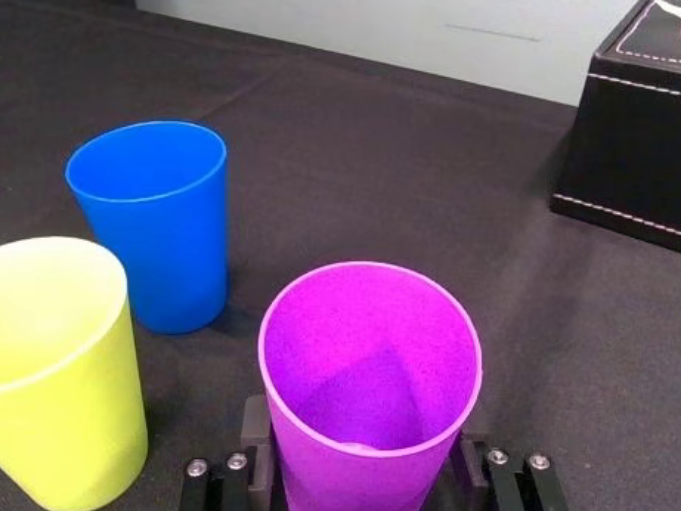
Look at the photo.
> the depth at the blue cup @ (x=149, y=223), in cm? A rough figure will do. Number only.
22
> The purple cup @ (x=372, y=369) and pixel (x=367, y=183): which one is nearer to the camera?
purple cup @ (x=372, y=369)
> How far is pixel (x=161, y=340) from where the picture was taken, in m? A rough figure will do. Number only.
0.27
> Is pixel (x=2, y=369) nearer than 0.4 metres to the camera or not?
Yes.
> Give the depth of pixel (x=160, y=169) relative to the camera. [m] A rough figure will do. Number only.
0.27
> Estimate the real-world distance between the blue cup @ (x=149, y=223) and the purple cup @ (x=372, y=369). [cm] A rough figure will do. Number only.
10
